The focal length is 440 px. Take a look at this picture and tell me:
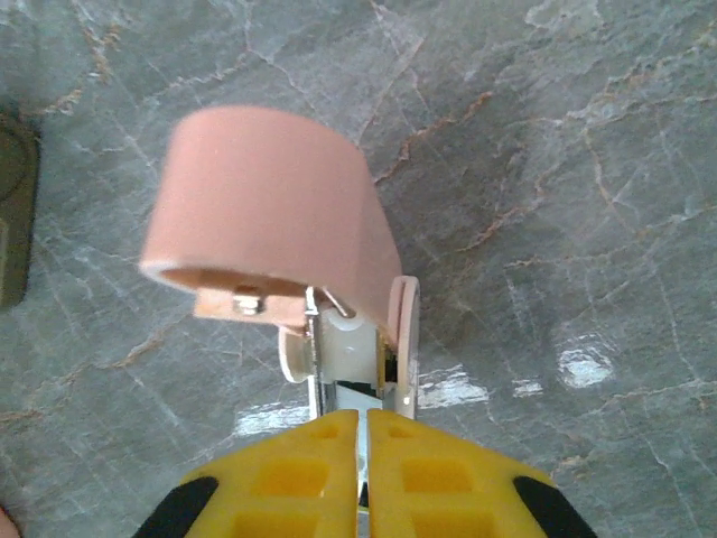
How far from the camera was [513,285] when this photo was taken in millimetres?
103

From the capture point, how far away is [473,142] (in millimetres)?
96

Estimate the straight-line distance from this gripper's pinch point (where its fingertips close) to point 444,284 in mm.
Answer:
39

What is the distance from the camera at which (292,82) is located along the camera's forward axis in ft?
0.329

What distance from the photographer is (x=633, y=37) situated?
85 mm

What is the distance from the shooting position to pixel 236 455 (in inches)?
2.76

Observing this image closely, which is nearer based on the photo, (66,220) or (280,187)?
(280,187)

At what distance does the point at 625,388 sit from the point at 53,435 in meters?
0.179

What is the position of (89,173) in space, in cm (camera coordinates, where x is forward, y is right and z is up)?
(11.8, -7.4, 2.5)

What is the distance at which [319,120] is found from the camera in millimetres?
102

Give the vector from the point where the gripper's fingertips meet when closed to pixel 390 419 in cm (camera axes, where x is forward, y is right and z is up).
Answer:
(-1.0, 0.5, 0.6)

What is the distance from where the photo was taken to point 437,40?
9.2cm

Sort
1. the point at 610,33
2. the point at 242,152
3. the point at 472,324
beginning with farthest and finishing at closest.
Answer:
the point at 472,324, the point at 610,33, the point at 242,152

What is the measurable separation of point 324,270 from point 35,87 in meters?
0.107

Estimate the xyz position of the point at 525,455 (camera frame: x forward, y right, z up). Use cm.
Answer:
(11.6, 4.3, -5.1)

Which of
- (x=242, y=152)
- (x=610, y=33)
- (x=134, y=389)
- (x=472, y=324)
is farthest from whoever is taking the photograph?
(x=134, y=389)

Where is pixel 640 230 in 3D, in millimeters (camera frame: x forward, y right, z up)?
(94, 60, 8)

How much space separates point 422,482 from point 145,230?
96 millimetres

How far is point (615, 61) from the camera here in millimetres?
86

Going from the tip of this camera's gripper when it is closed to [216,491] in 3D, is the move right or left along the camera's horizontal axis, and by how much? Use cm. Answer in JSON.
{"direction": "left", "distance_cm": 2.1}

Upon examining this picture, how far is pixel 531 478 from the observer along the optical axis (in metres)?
0.064

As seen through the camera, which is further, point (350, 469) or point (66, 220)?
point (66, 220)

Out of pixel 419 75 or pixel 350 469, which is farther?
pixel 419 75

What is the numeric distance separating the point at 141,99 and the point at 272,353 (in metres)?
0.074

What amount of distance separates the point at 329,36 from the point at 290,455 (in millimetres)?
85

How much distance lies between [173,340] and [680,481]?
0.461ft

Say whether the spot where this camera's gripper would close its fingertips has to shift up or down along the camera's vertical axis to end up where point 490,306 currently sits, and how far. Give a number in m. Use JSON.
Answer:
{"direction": "up", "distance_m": 0.025}
